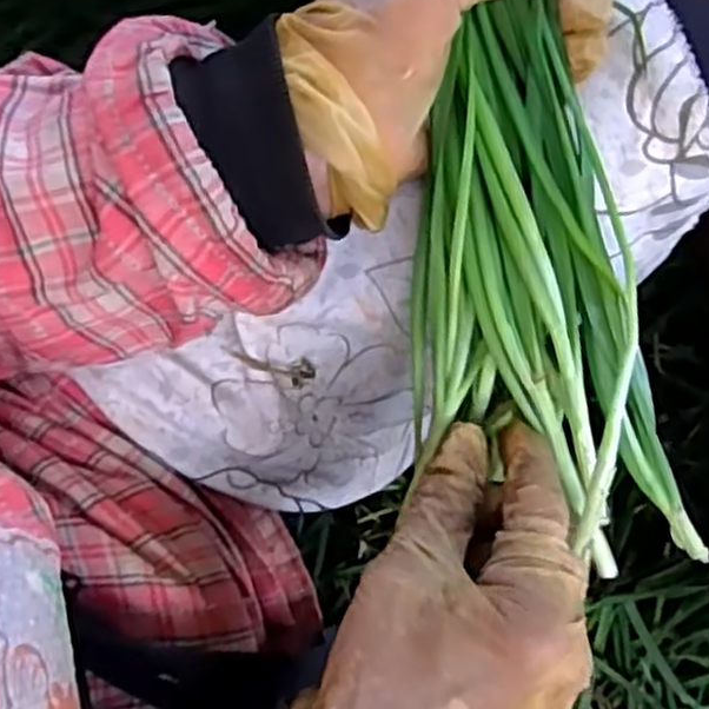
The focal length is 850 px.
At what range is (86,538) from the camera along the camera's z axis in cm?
32.0

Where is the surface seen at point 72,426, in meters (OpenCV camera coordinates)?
(-0.111, 0.028, 0.349)

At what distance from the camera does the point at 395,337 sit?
1.138ft

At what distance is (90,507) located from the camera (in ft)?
1.07

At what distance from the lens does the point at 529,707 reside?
0.807ft

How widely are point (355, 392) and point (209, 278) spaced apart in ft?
0.37

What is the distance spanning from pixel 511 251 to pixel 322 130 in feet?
0.24

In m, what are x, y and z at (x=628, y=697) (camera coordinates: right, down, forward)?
(0.163, 0.202, 0.506)

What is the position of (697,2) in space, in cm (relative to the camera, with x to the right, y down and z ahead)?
(13.6, -13.9, 32.4)

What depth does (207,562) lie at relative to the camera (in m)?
0.34

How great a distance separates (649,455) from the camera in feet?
1.02

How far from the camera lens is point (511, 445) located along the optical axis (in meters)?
0.28

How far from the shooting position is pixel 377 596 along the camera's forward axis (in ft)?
0.85

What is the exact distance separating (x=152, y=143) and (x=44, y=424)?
5.73 inches

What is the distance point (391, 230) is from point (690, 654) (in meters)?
0.37

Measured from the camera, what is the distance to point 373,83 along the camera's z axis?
253 millimetres

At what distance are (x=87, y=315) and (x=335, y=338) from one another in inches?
3.82

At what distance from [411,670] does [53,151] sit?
0.19 m
